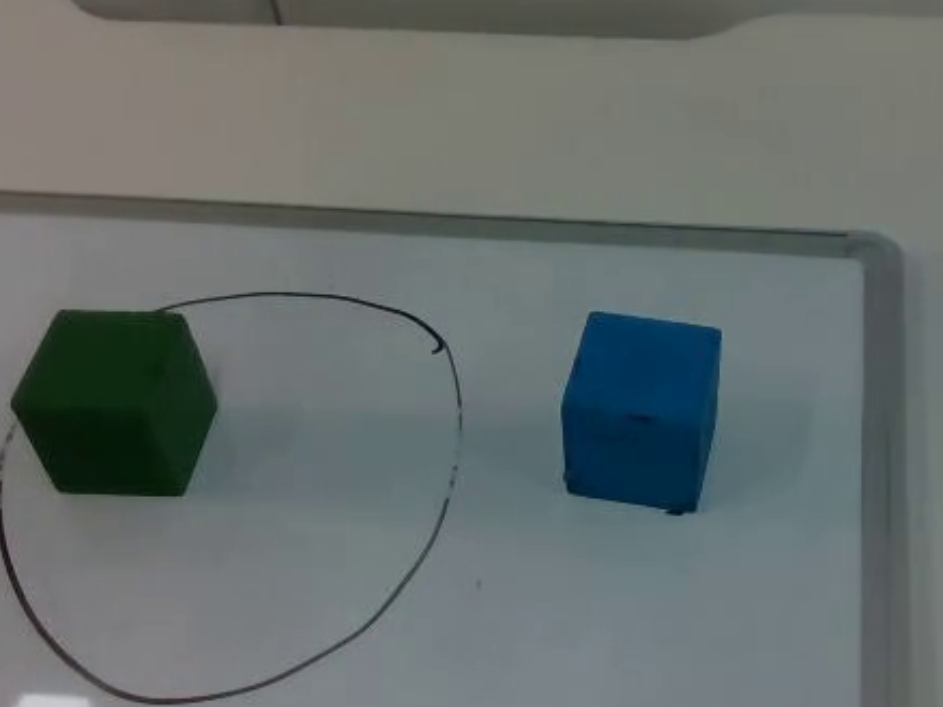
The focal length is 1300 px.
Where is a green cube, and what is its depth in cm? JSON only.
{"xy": [114, 400], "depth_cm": 45.5}
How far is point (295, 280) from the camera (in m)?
0.576
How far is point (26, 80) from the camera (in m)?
0.690
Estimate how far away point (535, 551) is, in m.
0.471
